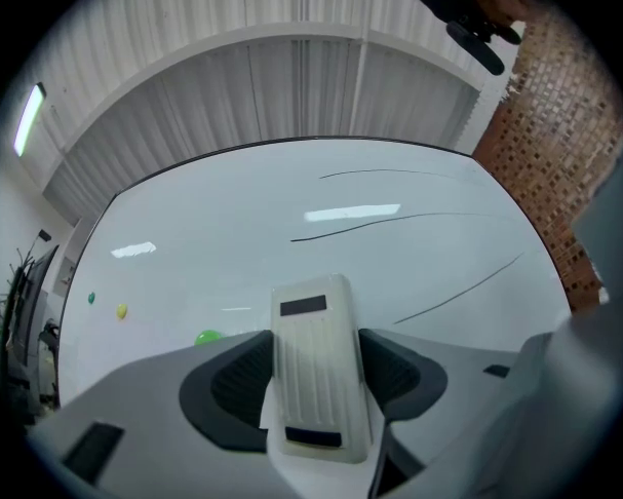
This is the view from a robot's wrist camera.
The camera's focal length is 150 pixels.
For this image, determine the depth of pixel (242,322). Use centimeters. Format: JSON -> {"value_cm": 12.8}
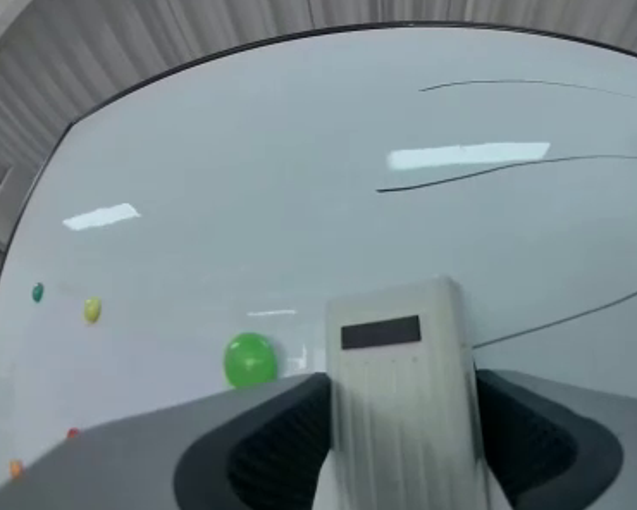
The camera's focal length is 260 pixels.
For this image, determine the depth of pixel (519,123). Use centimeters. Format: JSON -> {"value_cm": 16.3}
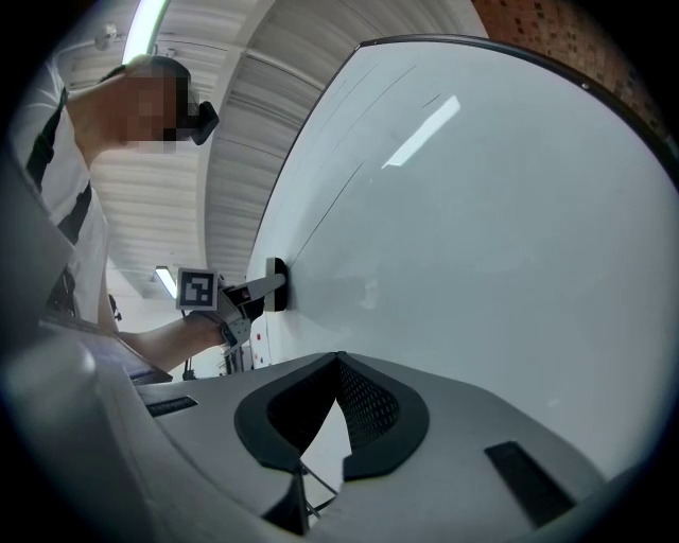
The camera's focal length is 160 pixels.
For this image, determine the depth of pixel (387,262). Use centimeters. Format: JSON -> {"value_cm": 15.2}
